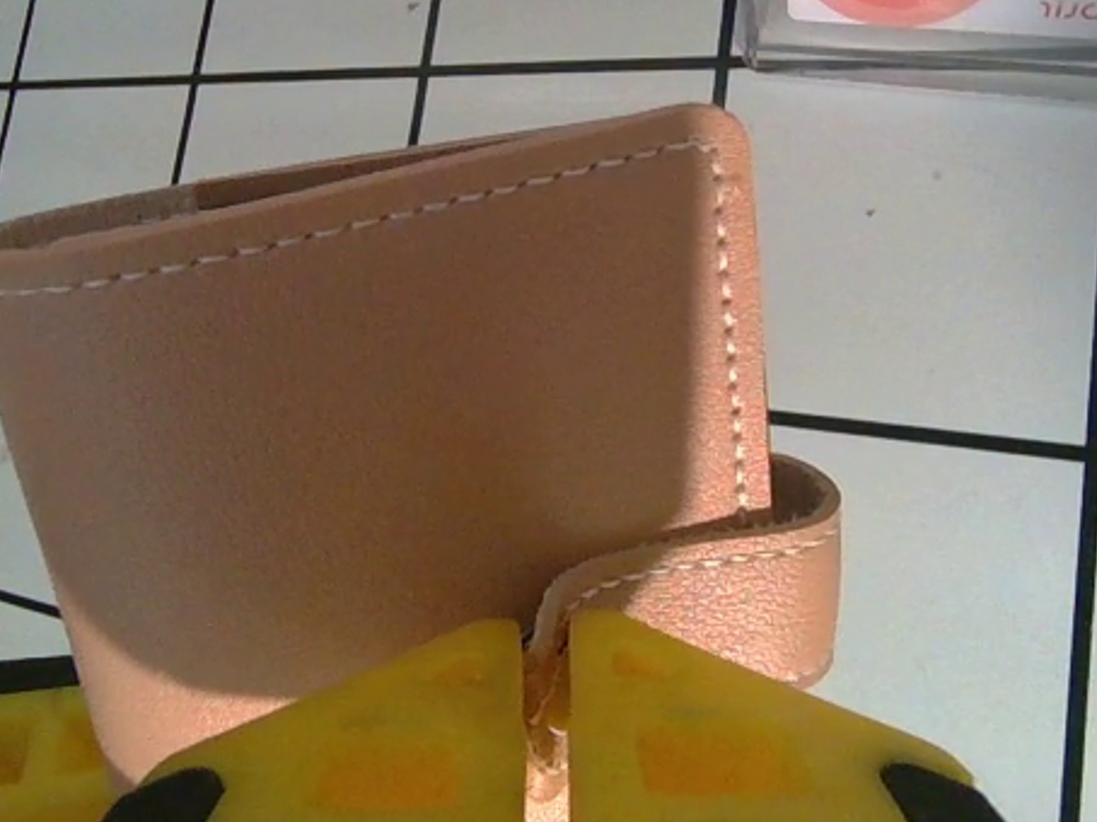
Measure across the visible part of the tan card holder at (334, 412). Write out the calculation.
Physical size ≈ 6.7 cm
Opposite edges: (29, 506), (762, 391)
Size in the image = √((762 - 29)² + (506 - 391)²) = 742 px
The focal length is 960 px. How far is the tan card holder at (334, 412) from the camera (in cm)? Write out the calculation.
Depth = focal length × physical size / size in the image = 960 × 6.7 / 742 = 8.7 cm
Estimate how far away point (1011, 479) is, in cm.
22.9
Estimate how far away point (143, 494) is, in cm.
7.9
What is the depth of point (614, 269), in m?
0.084
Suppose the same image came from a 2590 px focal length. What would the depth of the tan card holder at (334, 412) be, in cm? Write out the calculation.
Depth = focal length × physical size / size in the image = 2590 × 6.7 / 742 = 23.4 cm
